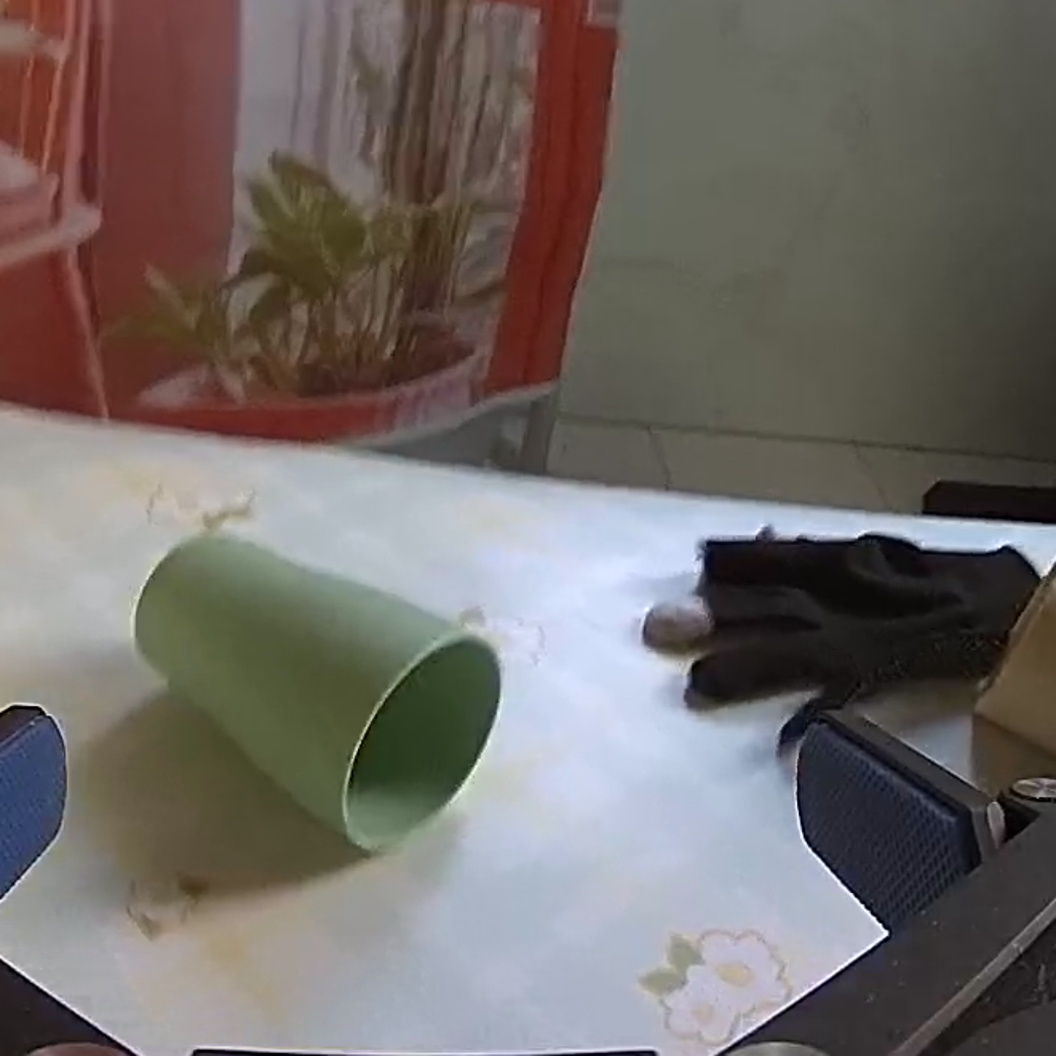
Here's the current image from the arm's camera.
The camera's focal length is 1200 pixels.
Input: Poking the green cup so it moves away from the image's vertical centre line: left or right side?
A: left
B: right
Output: B
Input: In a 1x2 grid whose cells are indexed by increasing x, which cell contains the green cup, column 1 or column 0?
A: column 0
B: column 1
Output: A
